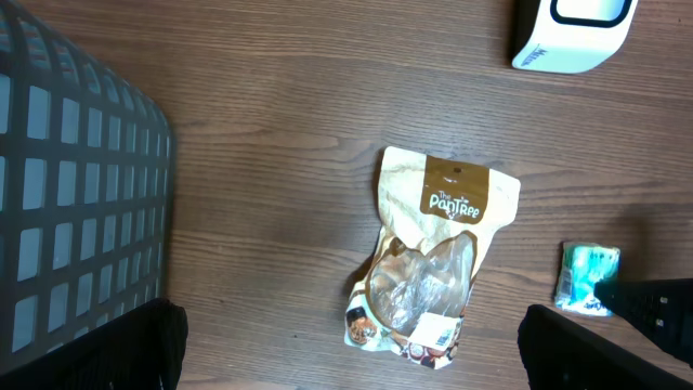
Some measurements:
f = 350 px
remaining TCP advance to the barcode at (444, 337)	198 millimetres
Wrist-cam up/down from the gripper's centerline toward the barcode at (444, 337)	Down
the packet at (446, 199) distance from lens	353 millimetres
the grey basket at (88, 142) L-R distance from jaws	167 millimetres left
